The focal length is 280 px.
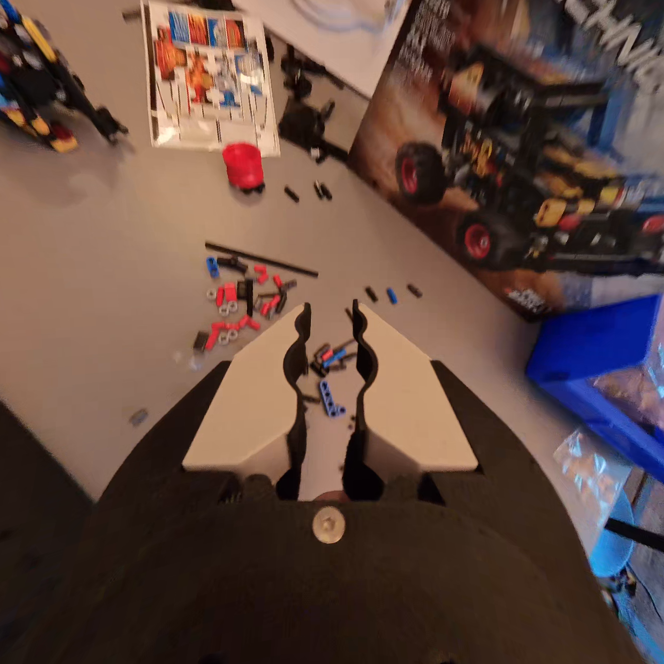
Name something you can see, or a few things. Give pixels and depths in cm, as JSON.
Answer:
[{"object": "blue angled beam", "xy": [330, 398], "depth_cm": 22.6}]

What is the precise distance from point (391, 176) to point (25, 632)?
38.8 centimetres

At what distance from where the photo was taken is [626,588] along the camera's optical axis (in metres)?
1.121

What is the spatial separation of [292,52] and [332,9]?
83mm

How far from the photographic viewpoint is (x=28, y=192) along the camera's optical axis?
0.201m

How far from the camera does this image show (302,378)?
0.230 m

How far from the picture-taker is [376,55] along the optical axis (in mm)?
317

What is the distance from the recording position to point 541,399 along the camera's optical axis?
29.2cm

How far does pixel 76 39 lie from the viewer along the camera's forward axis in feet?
0.760

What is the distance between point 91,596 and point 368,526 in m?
0.045

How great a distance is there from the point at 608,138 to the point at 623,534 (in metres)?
1.460

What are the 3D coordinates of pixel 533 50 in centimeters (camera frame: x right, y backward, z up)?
(10.8, -14.9, 15.1)

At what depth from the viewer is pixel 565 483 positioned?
27.7cm

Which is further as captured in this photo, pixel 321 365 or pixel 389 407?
pixel 321 365

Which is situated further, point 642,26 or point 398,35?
point 398,35

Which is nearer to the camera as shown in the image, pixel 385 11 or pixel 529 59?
pixel 529 59

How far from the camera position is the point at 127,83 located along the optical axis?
23.7 cm

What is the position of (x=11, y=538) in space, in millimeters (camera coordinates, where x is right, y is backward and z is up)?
(-173, -150, -111)
